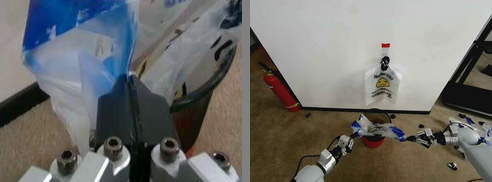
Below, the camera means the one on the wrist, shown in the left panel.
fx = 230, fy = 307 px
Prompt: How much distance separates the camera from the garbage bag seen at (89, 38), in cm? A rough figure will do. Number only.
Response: 13

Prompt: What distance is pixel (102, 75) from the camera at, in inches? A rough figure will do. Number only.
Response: 5

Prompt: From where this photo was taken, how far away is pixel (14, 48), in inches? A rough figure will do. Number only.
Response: 19

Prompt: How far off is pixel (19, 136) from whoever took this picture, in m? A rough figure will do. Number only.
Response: 0.53

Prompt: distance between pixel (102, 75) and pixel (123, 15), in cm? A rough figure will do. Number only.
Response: 3

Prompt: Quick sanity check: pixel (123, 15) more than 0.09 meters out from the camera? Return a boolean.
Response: True

